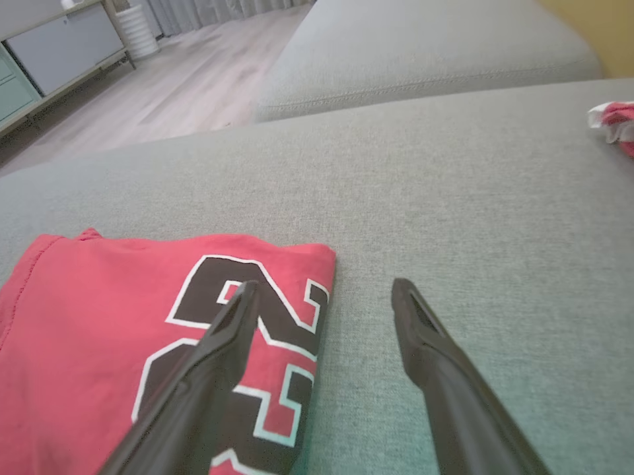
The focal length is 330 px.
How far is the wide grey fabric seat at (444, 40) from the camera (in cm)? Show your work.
True size ~ 48.9 cm
Endpoints: (275, 62), (567, 25)
Apparent size = sqrt((567 - 275)**2 + (62 - 25)**2) = 294 px
Distance = focal length * true size / apparent size = 330 * 48.9 / 294 = 54.9 cm
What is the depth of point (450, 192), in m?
0.22
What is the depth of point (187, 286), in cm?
15.7
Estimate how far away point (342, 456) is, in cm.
13.6
